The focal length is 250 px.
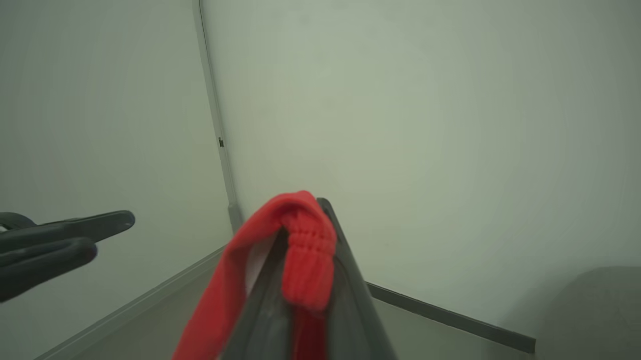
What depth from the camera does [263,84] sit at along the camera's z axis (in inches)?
29.51

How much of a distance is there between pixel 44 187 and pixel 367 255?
82.4 cm

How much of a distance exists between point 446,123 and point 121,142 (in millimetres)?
817

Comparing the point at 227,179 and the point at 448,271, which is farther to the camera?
the point at 227,179

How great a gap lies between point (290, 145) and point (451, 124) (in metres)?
0.45

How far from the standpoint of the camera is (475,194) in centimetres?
52.8

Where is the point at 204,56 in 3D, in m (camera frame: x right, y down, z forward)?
(-0.388, -0.473, 0.808)

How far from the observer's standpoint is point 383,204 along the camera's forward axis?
0.66 m

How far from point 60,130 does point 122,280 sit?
0.43m

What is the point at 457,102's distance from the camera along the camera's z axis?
1.609 ft

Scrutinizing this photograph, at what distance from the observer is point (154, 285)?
0.79m

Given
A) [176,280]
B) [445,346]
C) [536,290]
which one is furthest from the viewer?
[176,280]

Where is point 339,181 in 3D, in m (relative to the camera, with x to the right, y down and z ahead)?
(0.054, -0.051, 0.716)

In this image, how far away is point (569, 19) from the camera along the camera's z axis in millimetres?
361

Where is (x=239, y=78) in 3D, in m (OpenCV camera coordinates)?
(-0.265, -0.391, 0.794)

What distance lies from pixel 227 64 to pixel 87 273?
0.73 m

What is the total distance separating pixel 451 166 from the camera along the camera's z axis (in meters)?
0.54

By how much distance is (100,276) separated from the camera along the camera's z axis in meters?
0.66

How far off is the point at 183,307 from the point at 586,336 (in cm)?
101.6

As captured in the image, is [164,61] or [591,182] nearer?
[591,182]

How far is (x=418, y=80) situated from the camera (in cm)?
51.6

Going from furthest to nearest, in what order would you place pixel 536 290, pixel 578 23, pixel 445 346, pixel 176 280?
pixel 176 280 → pixel 445 346 → pixel 536 290 → pixel 578 23

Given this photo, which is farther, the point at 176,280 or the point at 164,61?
the point at 176,280
